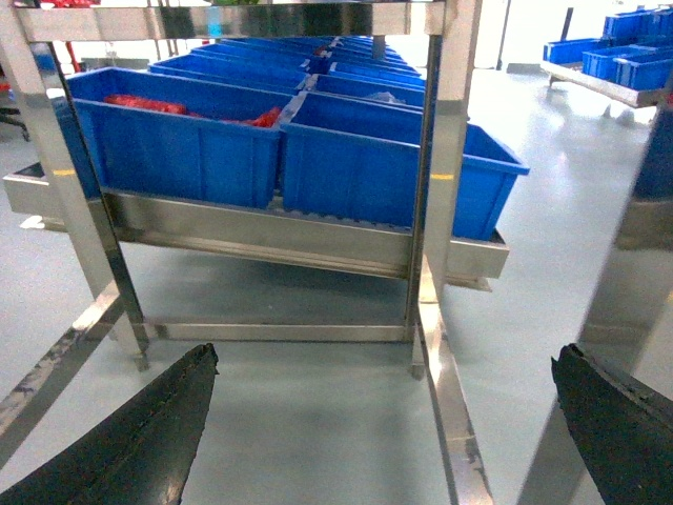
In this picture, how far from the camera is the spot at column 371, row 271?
0.864 metres.
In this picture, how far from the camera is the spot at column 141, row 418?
0.073 metres.
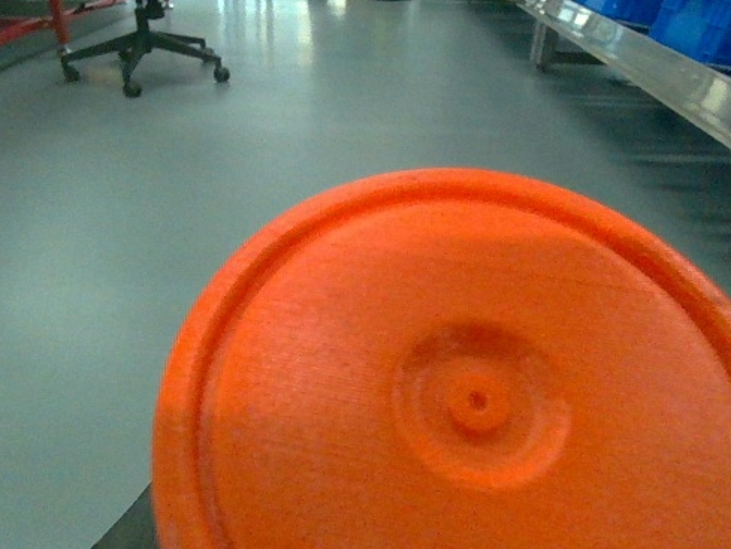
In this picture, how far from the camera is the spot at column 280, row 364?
0.077 metres.
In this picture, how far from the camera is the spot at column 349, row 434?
0.074 metres.
